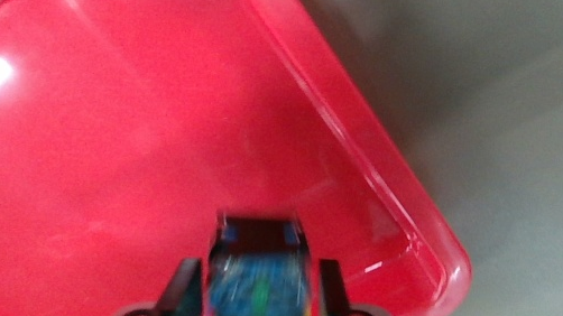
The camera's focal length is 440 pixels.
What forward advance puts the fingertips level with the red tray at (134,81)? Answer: 4.1 centimetres
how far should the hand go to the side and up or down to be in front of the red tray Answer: 5.9 centimetres to the left, 7.6 centimetres up
